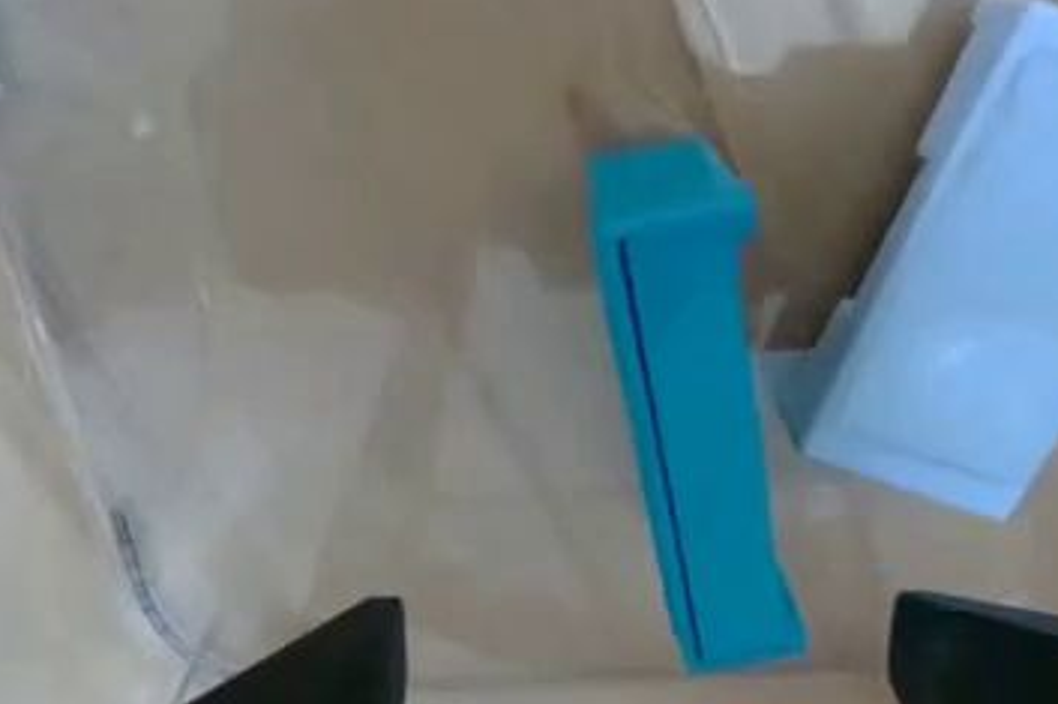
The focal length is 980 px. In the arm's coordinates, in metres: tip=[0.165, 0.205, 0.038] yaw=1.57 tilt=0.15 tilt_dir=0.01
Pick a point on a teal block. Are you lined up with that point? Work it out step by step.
Teal block: pixel (684, 417)
Going straight down, the gripper lands at: (653, 570)
Error right in the image ≈ 0.003 m
Error up in the image ≈ 0.021 m
Image right, in the arm's axes = (cos(yaw), sin(yaw)) = (cos(1.57), sin(1.57)) = (0.001, 1.000)
Image up, in the arm's axes = (-sin(yaw), cos(yaw)) = (-1.000, 0.001)
Move = error right × image right + error up × image up = 0.003 × (0.001, 1.000) + 0.021 × (-1.000, 0.001) = (-0.021, 0.003) m
Goal = tip + move = (0.165, 0.205) + (-0.021, 0.003) = (0.144, 0.208) m
Length of the move = √((-0.021)² + 0.003²) = 0.021 m
Lined up (within 0.02 m)? 0.021 ≥ 0.02, so no
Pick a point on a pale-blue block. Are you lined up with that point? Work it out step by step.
Pale-blue block: pixel (1023, 256)
Going straight down, the gripper lands at: (653, 570)
Error right in the image ≈ 0.047 m
Error up in the image ≈ 0.033 m
Image right, in the arm's axes = (cos(yaw), sin(yaw)) = (cos(1.57), sin(1.57)) = (0.001, 1.000)
Image up, in the arm's axes = (-sin(yaw), cos(yaw)) = (-1.000, 0.001)
Move = error right × image right + error up × image up = 0.047 × (0.001, 1.000) + 0.033 × (-1.000, 0.001) = (-0.033, 0.047) m
Goal = tip + move = (0.165, 0.205) + (-0.033, 0.047) = (0.132, 0.252) m
Length of the move = √((-0.033)² + 0.047²) = 0.057 m
Lined up (within 0.02 m)? 0.057 ≥ 0.02, so no
